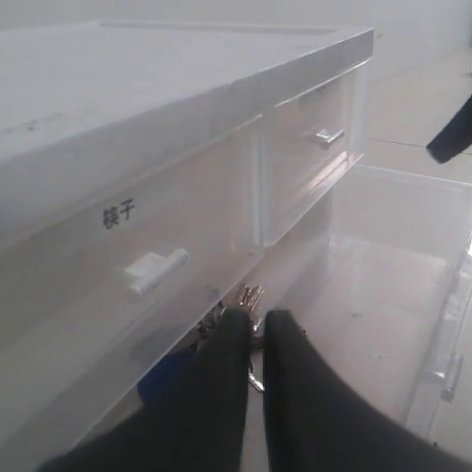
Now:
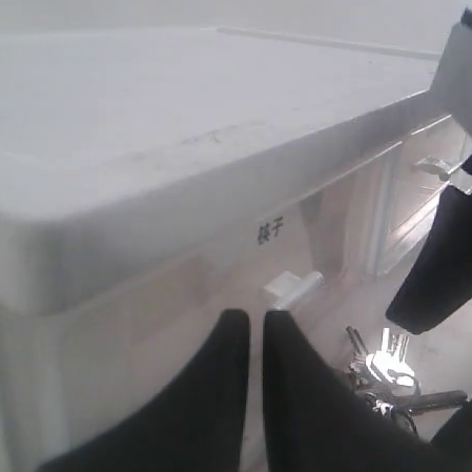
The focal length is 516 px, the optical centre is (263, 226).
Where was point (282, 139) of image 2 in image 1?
[103, 122]
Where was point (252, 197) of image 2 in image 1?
[74, 181]
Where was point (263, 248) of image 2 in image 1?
[113, 232]
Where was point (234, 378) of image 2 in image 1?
on the gripper
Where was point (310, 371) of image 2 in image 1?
on the gripper
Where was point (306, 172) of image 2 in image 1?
[142, 152]
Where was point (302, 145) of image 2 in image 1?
[129, 126]
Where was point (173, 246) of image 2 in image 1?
out of view
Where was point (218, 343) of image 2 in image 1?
on the gripper
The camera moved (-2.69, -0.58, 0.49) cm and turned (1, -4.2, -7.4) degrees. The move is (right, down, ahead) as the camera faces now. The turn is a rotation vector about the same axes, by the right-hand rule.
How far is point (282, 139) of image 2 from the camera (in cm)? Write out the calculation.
Same point in image 1: (103, 122)
Lens distortion: small
Corrected for the turn = (103, 122) rotated by (-1, 4.2, 7.4) degrees = (158, 116)
Shift in x = 158 − 282 = -124 px
Pixels from centre = 158 − 263 = -105 px
Depth = (focal length × move right − pixels from centre × move ahead) / shift = (516 × (-2.69) − (-105) × 0.49) / (-124) = (-1388.04 − (-51.45)) / (-124) = -1336.59 / (-124) = 10.8 cm
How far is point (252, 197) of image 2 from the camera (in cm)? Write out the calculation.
Same point in image 1: (74, 181)
Lens distortion: small
Corrected for the turn = (74, 181) rotated by (-1, 4.2, 7.4) degrees = (123, 170)
Shift in x = 123 − 252 = -129 px
Pixels from centre = 123 − 263 = -140 px
Depth = (focal length × move right − pixels from centre × move ahead) / shift = (516 × (-2.69) − (-140) × 0.49) / (-129) = (-1388.04 − (-68.6)) / (-129) = -1319.44 / (-129) = 10.2 cm
